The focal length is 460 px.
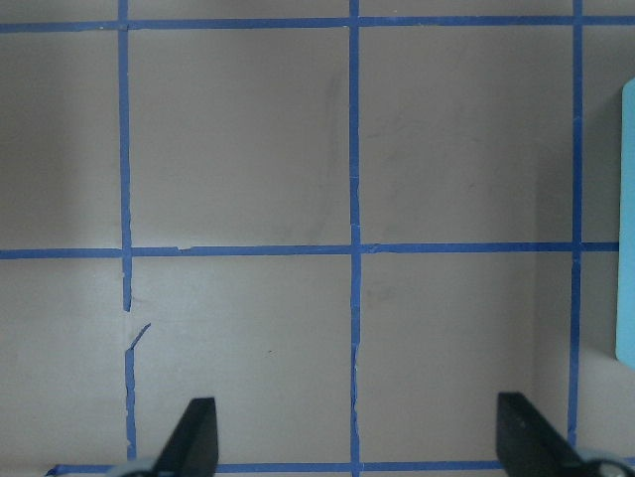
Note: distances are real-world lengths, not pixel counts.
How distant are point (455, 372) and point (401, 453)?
108 millimetres

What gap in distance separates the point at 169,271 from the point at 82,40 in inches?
10.24

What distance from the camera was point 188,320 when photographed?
19.71 inches

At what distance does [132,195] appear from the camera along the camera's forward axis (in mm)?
494

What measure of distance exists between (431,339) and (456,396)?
69 mm

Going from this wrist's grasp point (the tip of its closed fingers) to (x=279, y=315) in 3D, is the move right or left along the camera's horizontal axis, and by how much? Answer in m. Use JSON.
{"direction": "left", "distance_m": 0.055}

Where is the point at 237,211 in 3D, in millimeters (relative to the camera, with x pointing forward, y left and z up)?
(494, 88, 29)

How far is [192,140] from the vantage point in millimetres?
490

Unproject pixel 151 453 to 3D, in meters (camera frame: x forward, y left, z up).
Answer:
(0.508, 0.186, -0.237)

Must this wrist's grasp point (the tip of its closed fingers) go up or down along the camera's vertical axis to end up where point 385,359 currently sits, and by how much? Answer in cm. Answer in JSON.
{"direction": "down", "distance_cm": 7.4}

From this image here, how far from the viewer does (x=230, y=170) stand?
49.2cm

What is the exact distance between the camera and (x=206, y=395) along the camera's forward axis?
50.5 cm

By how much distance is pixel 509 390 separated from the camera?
1.655 ft

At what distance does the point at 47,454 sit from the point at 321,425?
307 mm

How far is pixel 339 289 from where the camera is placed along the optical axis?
1.636 ft

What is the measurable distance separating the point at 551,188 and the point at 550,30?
0.17m

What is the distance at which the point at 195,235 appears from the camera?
0.50 meters

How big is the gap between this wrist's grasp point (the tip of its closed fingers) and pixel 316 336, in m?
0.34

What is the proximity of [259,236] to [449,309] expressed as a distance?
22.1 cm

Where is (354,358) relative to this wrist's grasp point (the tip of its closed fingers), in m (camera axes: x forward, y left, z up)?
(0.342, -0.026, -0.072)

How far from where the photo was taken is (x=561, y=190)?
19.42 inches

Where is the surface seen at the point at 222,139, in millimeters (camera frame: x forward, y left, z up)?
(490, 103, 105)
